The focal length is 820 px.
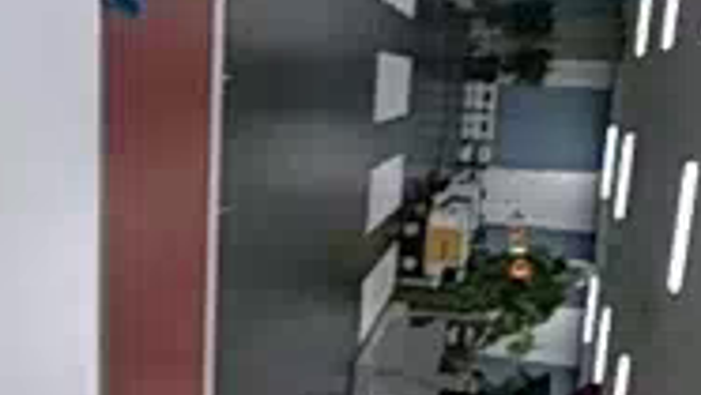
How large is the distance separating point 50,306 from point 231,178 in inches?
113.83

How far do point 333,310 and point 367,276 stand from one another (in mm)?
1501

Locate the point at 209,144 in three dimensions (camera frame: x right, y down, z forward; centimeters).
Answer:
(-54.0, -20.1, 307.5)

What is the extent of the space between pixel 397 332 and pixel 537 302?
1640 mm

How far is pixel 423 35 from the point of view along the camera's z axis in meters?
9.78

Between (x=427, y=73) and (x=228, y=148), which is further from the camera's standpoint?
(x=427, y=73)

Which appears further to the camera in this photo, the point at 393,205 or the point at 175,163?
the point at 393,205

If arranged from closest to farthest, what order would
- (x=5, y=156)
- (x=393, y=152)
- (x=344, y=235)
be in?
(x=5, y=156) < (x=344, y=235) < (x=393, y=152)

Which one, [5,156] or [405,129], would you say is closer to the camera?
[5,156]

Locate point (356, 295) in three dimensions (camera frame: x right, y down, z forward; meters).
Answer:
(0.025, 0.809, 6.804)

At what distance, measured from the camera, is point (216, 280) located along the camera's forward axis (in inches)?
128.36

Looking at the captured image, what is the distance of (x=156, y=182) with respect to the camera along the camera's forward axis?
2588 mm

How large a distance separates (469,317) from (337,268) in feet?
11.71

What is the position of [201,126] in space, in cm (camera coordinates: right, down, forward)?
(-54.9, -26.3, 296.9)

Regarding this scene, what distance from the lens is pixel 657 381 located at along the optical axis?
8936 mm

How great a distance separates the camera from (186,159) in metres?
2.85

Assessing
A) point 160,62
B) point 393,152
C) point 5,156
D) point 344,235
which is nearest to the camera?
point 5,156

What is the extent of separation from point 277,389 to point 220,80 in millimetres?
1954

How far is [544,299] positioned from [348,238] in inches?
162.02

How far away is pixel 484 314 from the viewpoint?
912.1 cm

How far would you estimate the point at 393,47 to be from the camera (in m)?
7.66

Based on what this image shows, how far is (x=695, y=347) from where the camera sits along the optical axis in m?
7.62

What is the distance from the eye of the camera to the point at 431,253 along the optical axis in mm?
9096
